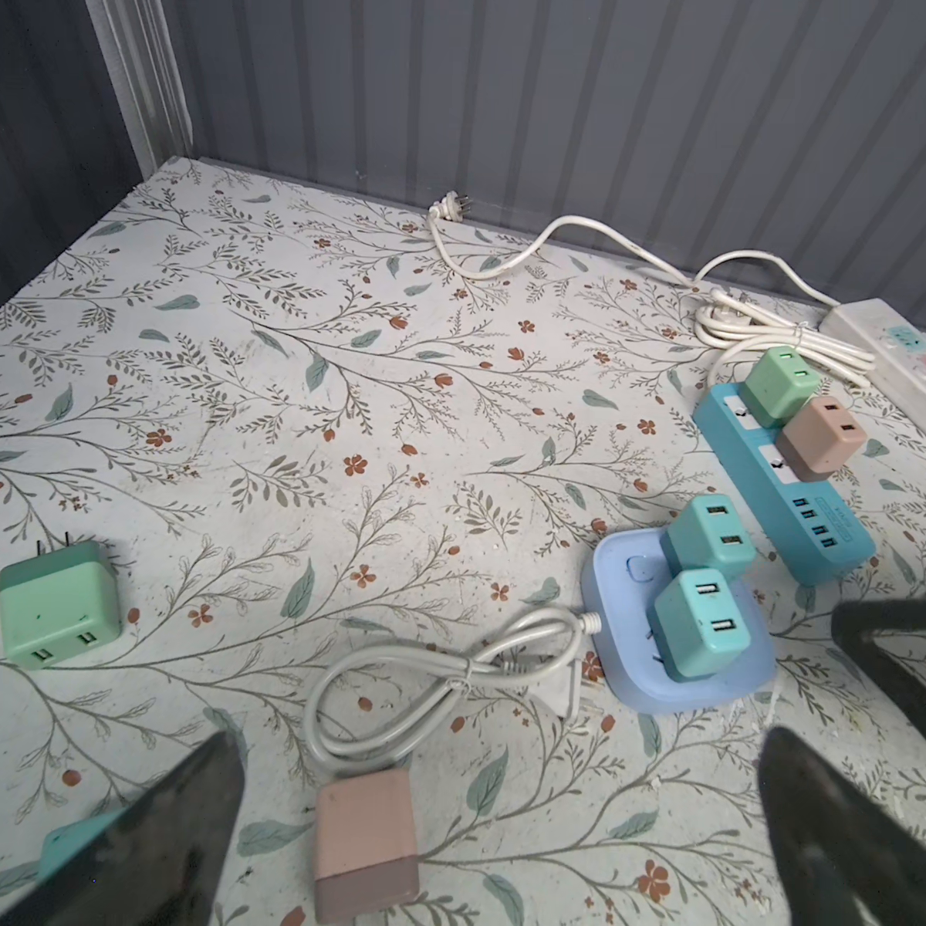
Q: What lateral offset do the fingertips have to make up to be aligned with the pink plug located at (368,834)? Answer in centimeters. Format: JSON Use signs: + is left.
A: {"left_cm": 5.4}
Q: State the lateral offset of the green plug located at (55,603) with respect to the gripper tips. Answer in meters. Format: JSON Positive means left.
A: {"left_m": 0.212}
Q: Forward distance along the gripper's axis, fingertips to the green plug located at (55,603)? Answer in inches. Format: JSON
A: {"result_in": 5.4}
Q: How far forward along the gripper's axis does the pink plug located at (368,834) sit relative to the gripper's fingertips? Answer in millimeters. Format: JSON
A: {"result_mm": 70}
